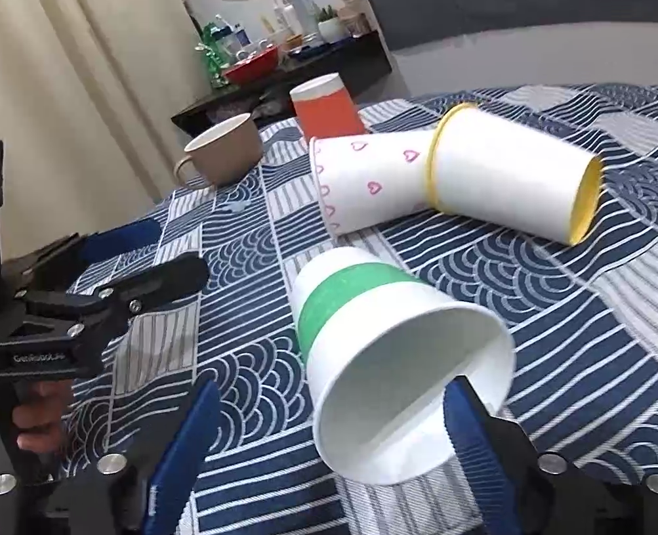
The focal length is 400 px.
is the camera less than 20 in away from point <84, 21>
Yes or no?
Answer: No
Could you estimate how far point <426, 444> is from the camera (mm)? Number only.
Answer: 150
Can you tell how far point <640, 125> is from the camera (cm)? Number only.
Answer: 27.1
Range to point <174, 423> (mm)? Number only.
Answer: 90
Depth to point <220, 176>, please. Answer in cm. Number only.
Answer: 50.2
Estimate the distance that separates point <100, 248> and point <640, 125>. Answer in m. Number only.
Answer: 0.454
